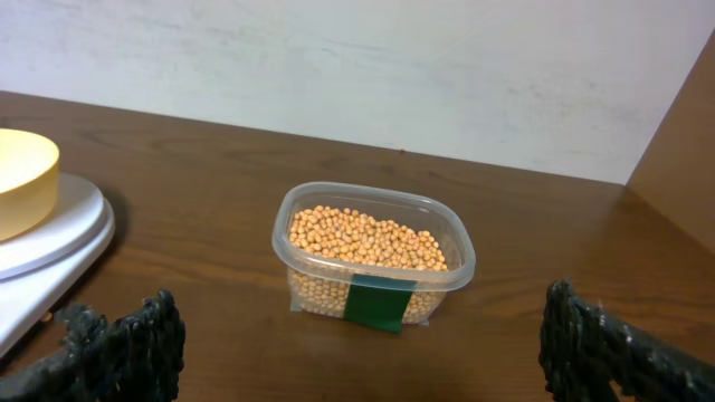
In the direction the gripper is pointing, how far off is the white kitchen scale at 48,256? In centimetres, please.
Something like 14.8 centimetres.

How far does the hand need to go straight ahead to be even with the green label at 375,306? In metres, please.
Around 0.145 metres to go.

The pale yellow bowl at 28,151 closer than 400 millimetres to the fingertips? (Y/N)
Y

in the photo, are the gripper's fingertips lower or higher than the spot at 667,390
The gripper's fingertips are higher in the photo.

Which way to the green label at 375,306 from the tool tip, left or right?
Right, that's it.

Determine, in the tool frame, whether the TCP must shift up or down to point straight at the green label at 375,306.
In the gripper's own frame, the vertical direction toward the green label at 375,306 is down.

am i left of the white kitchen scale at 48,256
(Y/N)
N

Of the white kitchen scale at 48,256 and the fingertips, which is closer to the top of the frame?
The white kitchen scale at 48,256 is closer to the top edge than the fingertips.

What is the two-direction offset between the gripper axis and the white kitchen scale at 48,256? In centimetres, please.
You'd move 22.5 centimetres to the left and 7.6 centimetres down.

